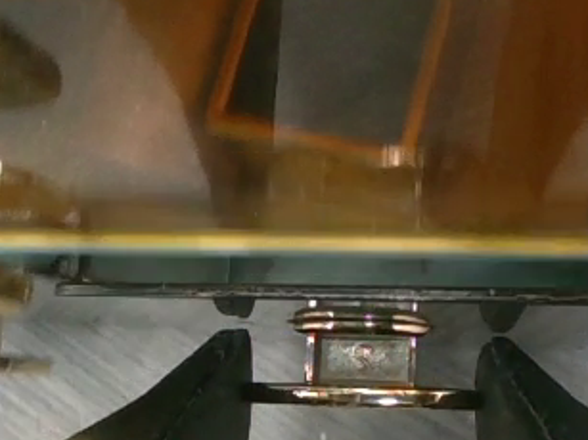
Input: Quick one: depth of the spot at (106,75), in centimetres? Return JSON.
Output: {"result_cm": 7.3}
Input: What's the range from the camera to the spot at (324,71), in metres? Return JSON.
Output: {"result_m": 0.069}
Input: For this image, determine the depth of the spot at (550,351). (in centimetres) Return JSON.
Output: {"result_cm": 16.9}
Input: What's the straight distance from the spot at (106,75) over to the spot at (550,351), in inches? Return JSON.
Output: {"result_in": 4.9}
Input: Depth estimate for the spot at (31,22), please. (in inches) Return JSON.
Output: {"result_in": 2.5}
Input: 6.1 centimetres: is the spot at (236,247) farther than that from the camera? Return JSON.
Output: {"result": true}
